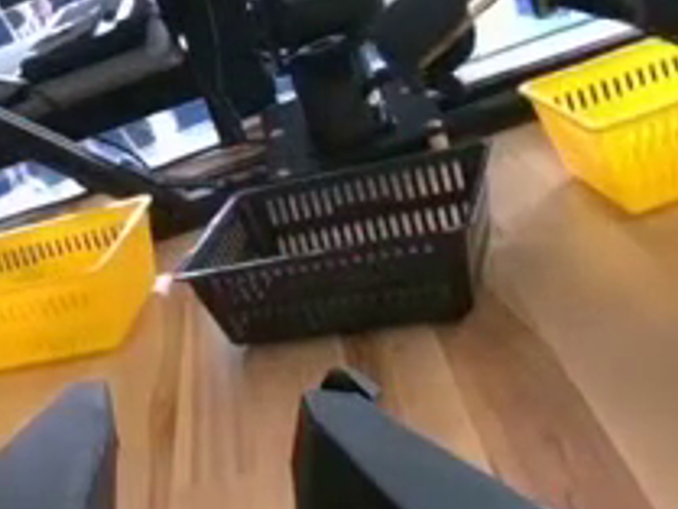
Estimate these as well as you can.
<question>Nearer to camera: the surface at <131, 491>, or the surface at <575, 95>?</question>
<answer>surface at <131, 491></answer>
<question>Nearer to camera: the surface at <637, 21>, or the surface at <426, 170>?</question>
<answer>surface at <637, 21></answer>
